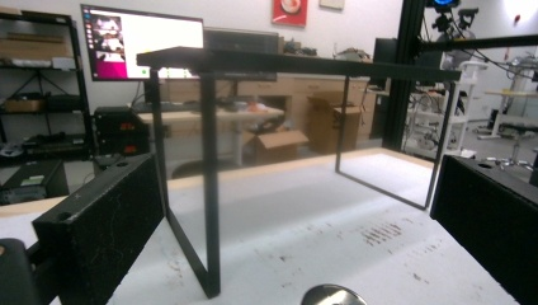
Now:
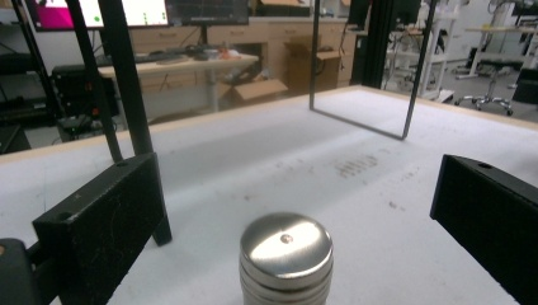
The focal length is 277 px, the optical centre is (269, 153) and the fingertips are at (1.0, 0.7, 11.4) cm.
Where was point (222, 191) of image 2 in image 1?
[260, 249]
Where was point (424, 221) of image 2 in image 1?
[447, 296]
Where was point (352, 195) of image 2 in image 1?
[378, 263]
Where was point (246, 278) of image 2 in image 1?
out of view
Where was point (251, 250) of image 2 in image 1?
out of view
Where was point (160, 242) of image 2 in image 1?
[210, 295]
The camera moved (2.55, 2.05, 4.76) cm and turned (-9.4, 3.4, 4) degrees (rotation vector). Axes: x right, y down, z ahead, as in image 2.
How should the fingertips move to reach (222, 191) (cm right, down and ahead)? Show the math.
Same point in image 1: (260, 249)
Lens distortion: small
With the camera's turn undone = (260, 249) rotated by (9.4, -3.4, -4) degrees = (249, 202)
Shift in x = 249 - 222 = 27 px
Pixels from centre = 249 - 269 = -20 px
Depth = (focal length · move right - pixels from centre · move ahead) / shift = (277 · 2.55 - (-20) · 4.76) / 27 = (706.35 - (-95.2)) / 27 = 801.55 / 27 = 29.7 cm
Right of the camera = (x - centre x) · depth / focal length = (222 - 269) · 29.7 / 277 = -5.0 cm
Down from the camera = (y - centre y) · depth / focal length = (191 - 153) · 29.7 / 277 = 4.1 cm
Offset = (right, down, depth) - fingertips = (-5.0, 4.1, 29.7) - (1.0, 0.7, 11.4) = (-6.0, 3.4, 18.3) cm
Would closing now pinch that exact spot? no
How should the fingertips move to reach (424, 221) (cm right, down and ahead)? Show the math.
Same point in image 1: (447, 296)
Lens distortion: small
With the camera's turn undone = (447, 296) rotated by (9.4, -3.4, -4) degrees = (422, 228)
Shift in y = 228 - 221 = 7 px, too small to triangulate
Depth ≈ 24.8 cm
Right of the camera ≈ 14.0 cm
Down from the camera ≈ 6.2 cm
Offset = (right, down, depth) - fingertips = (14.0, 6.2, 24.8) - (1.0, 0.7, 11.4) = (13.0, 5.5, 13.4) cm
Would closing now pinch that exact spot? no
